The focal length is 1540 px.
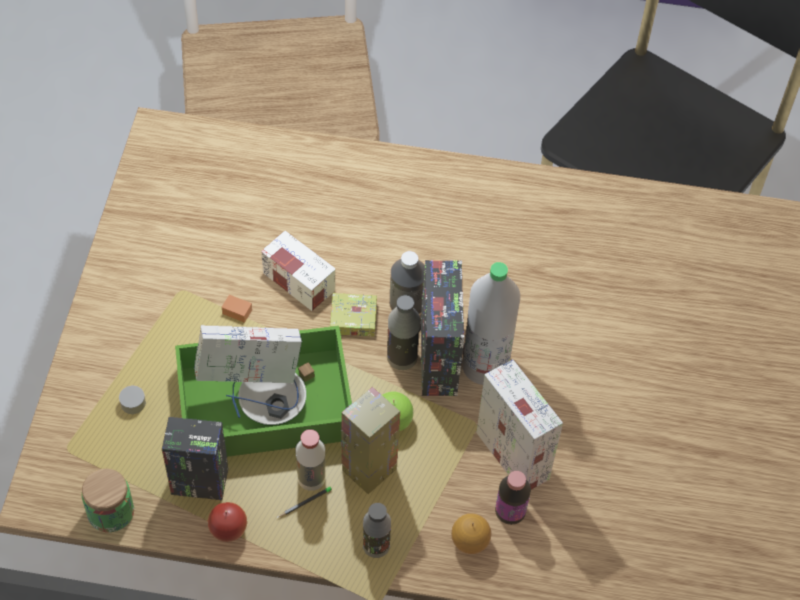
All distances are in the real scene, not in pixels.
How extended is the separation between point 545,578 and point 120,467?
77.2 cm

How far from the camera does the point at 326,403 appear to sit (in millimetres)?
2809

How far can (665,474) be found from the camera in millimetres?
2752

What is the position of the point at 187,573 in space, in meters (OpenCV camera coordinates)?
(-0.470, 0.604, 3.396)

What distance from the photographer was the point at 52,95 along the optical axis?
4160 mm

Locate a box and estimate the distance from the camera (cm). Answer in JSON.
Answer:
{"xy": [298, 270], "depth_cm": 288.8}

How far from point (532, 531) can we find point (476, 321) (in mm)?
379

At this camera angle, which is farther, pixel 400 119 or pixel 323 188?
pixel 400 119

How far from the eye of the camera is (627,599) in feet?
8.582

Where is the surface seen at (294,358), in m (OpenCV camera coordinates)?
(-0.188, 0.104, 2.742)

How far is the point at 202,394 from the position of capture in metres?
2.812

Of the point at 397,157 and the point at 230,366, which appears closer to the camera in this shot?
the point at 230,366

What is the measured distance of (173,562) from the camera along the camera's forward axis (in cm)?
341.0

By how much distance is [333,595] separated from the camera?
11.080ft

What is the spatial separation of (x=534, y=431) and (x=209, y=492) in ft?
1.900

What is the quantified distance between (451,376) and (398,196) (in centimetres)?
47.7

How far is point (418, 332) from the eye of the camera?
2780 millimetres

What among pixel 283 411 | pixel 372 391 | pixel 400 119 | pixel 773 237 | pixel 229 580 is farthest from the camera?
pixel 400 119
